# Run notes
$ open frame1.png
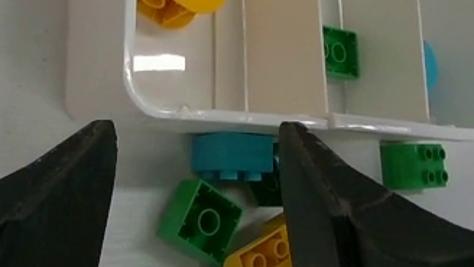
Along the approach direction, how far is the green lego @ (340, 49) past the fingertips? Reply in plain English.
Something like 162 mm.

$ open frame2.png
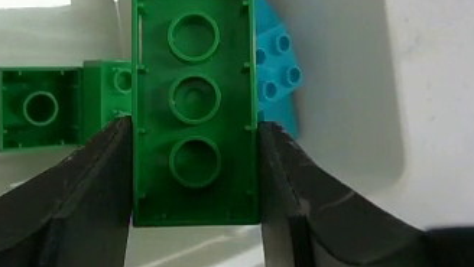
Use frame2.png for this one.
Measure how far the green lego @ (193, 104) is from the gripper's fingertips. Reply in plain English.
I'd put it at 10 mm.

